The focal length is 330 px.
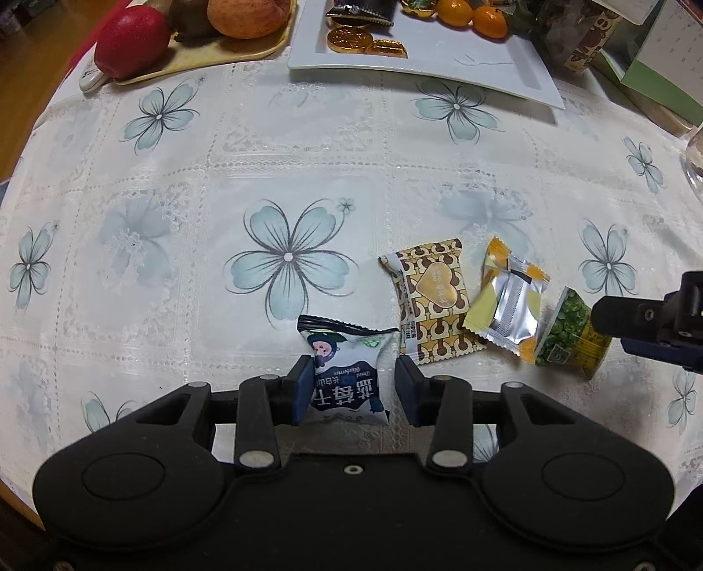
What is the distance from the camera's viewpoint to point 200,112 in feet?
0.709

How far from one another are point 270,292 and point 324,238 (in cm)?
4.6

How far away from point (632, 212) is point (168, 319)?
1.292 feet

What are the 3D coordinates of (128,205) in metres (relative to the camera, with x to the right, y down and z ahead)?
(-0.167, -0.060, 0.195)

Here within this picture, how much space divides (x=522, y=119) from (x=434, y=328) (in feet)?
0.687

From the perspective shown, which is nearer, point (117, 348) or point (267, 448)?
point (267, 448)

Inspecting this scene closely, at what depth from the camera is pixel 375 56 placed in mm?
215

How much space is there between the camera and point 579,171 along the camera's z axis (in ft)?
0.747

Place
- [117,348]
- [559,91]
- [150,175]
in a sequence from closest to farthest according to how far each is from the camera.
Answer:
[117,348] < [150,175] < [559,91]

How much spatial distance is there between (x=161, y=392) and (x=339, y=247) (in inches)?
5.70

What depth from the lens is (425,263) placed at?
0.181 m

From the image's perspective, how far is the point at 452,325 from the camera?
176 mm

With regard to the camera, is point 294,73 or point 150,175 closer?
point 150,175

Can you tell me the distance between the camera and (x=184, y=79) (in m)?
0.221

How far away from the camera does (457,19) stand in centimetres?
24.6

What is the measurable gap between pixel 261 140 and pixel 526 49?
287mm

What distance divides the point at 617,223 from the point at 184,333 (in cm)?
35.1

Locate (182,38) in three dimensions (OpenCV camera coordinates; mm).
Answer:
(-181, -259, 233)

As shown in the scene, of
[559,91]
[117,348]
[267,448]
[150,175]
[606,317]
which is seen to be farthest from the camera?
[559,91]

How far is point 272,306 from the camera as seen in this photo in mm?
186

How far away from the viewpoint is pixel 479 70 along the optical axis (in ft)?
0.791

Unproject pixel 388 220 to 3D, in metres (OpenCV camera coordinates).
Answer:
(0.021, -0.042, 0.203)

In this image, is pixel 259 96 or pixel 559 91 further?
pixel 559 91
